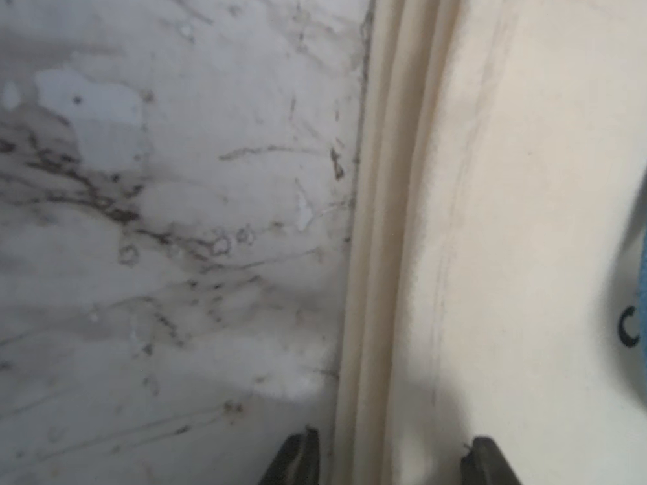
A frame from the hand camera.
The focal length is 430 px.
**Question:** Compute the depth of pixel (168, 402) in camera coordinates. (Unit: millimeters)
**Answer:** 90

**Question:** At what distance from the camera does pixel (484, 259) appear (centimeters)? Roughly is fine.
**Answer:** 9

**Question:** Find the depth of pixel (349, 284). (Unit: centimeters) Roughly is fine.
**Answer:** 9

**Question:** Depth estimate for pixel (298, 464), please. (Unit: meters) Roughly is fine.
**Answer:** 0.09

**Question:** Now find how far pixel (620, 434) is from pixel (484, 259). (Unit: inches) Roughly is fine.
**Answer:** 3

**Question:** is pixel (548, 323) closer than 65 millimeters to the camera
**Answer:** No

